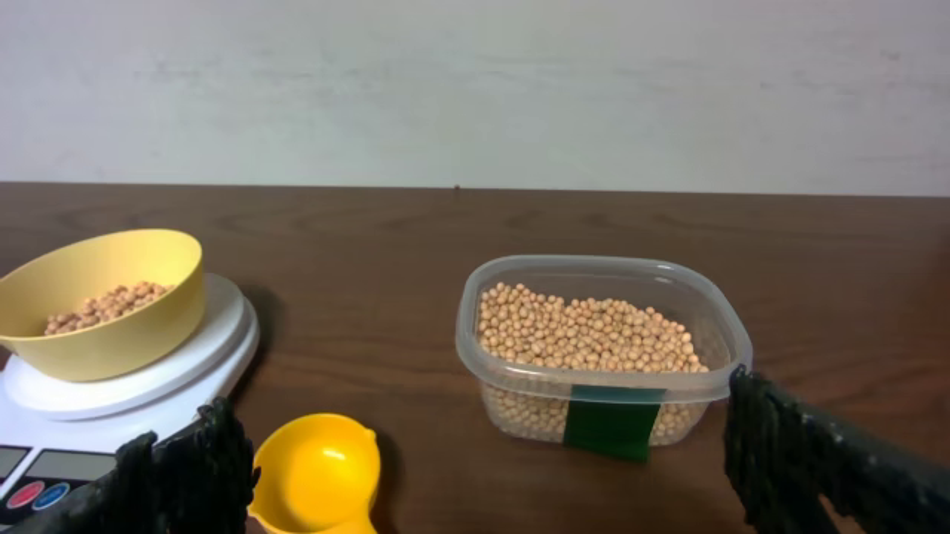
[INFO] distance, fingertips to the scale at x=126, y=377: 28 cm.
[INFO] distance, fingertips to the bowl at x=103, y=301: 35 cm.
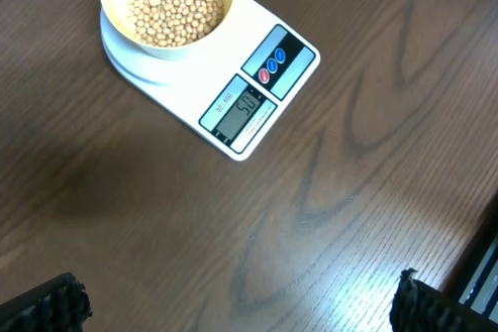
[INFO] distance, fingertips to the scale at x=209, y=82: 28 cm.
